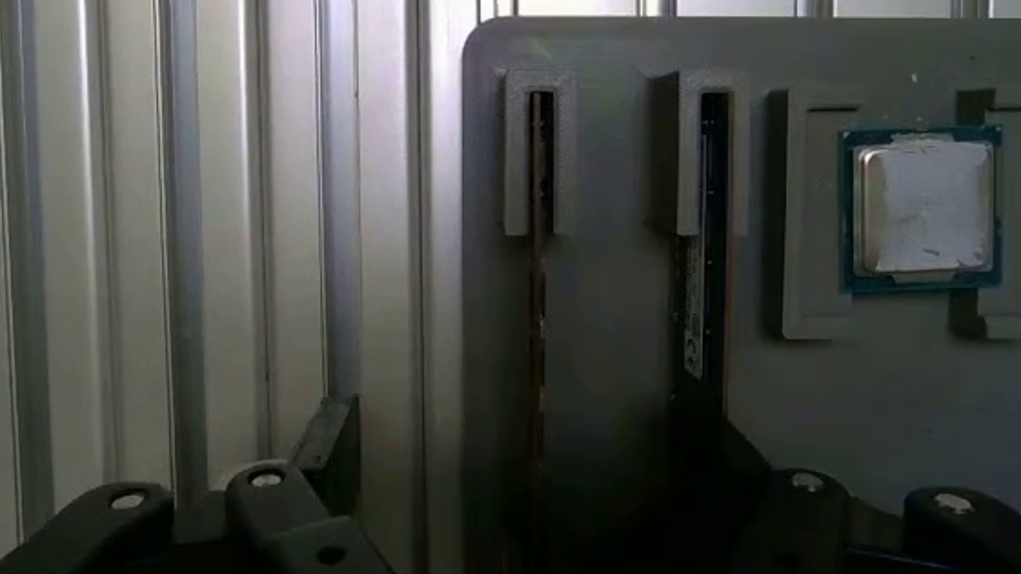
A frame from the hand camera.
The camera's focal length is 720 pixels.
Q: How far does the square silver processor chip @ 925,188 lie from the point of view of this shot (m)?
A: 0.160 m
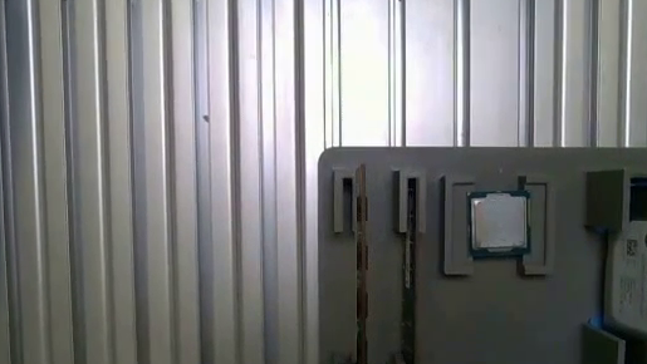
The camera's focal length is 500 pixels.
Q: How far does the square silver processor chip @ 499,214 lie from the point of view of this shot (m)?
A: 0.284 m
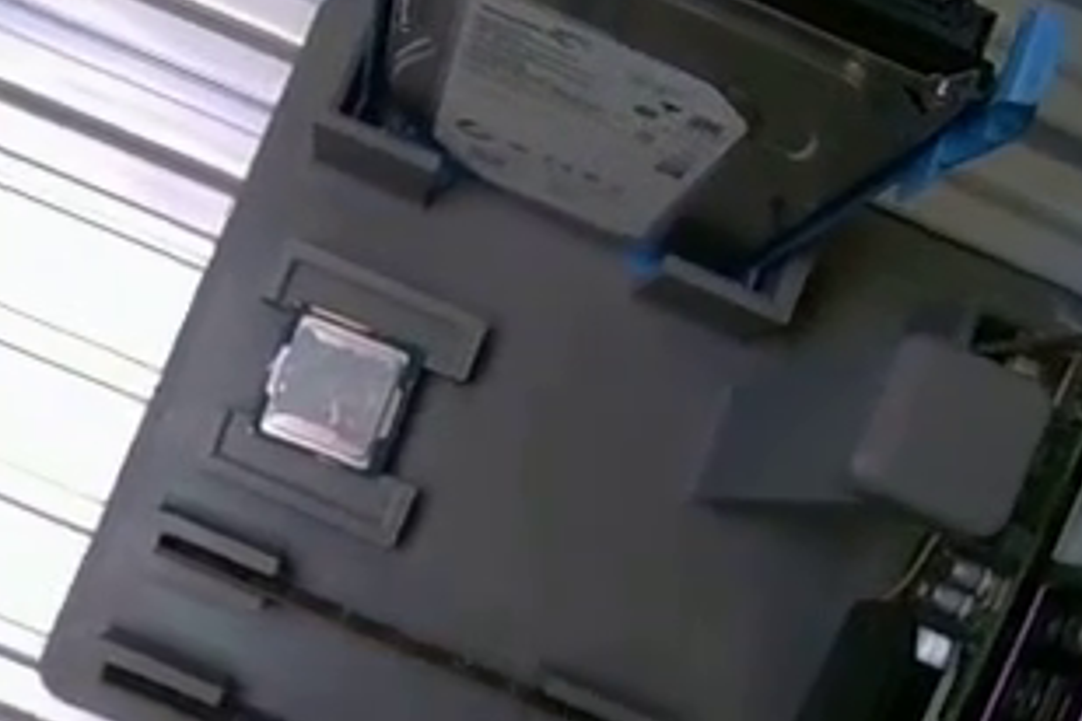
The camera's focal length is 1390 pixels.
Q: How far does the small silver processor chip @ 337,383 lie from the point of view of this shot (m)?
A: 0.358 m
